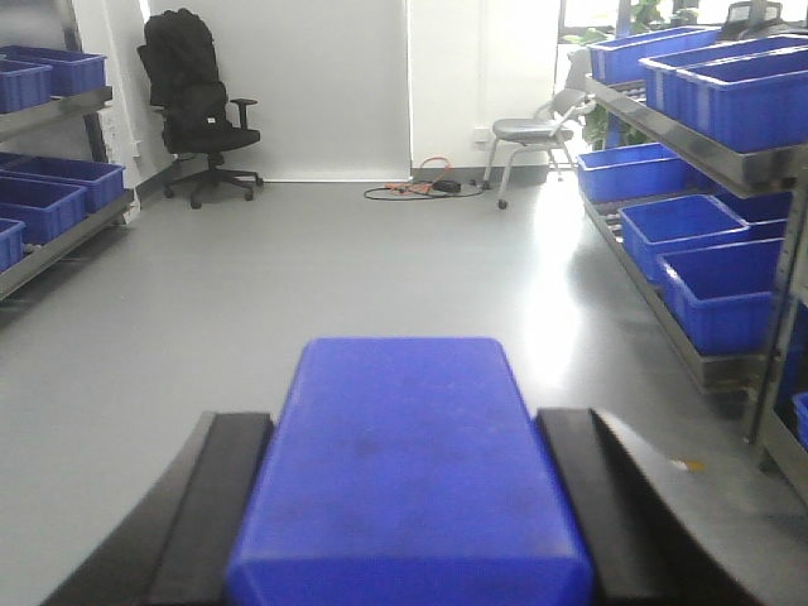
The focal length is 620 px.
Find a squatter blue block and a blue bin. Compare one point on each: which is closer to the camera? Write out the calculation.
Squatter blue block: pixel (408, 489), depth ~ 8.4 cm
Blue bin: pixel (734, 284), depth ~ 184.1 cm
Compare the depths: 8.4 < 184.1
Answer: squatter blue block
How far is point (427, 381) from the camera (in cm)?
10.7
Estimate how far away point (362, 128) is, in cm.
399.5
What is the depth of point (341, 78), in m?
3.898
